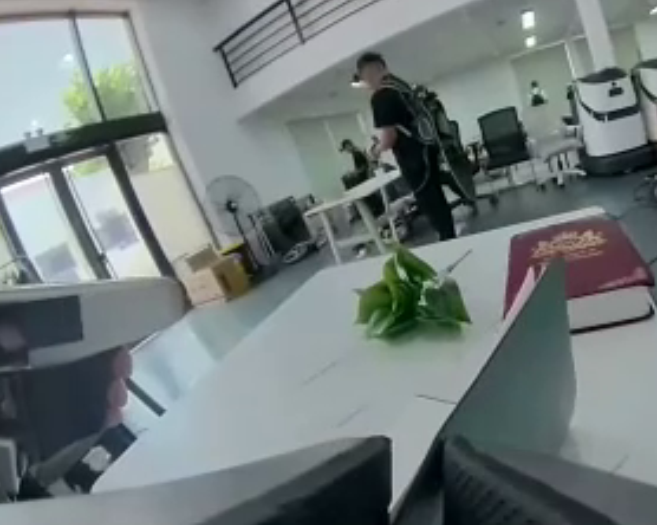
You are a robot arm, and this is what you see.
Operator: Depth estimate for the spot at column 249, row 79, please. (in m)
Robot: 5.11 metres
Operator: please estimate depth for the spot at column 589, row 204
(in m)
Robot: 2.40 metres
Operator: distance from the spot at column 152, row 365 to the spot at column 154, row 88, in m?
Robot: 3.58 metres
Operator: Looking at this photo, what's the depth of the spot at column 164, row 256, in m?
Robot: 4.52 metres
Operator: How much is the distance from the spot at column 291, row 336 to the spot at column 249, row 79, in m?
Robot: 5.42 metres
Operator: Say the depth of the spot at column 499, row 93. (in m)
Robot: 5.53 metres
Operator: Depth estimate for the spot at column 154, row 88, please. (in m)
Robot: 4.61 metres
